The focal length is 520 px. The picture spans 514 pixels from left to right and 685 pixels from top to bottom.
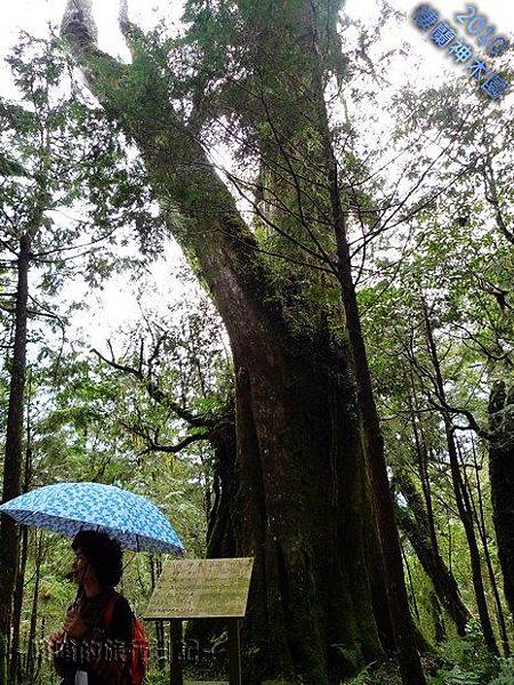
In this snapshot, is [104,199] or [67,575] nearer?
[67,575]

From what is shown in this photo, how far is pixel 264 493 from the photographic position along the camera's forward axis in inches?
273

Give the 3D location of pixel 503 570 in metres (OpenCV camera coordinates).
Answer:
(3.90, 3.61, 8.23)

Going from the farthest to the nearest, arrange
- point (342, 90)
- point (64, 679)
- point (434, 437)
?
1. point (434, 437)
2. point (342, 90)
3. point (64, 679)

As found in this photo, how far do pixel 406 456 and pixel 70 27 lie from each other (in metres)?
11.7

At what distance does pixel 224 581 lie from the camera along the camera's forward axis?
4.74 metres

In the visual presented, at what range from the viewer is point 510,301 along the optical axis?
29.7 ft

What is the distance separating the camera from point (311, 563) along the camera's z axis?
623 cm

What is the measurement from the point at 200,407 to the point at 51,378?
9.24ft

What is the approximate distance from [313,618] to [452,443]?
10.3ft

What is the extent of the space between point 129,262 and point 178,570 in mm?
5620

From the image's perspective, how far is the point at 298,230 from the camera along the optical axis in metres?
5.80

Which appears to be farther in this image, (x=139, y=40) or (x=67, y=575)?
(x=139, y=40)

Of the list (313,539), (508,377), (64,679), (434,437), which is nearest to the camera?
(64,679)

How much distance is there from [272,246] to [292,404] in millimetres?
2303

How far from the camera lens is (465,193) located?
647 centimetres

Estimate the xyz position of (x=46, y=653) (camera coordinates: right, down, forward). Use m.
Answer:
(-3.35, 4.95, 8.24)

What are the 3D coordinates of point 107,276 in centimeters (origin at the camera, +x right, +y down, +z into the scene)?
(-266, -117, 927)

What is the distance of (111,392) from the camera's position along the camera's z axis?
1018 cm

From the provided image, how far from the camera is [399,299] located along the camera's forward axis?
8156 millimetres

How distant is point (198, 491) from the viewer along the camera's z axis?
14453 mm

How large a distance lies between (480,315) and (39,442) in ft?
27.5

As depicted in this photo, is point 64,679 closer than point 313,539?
Yes
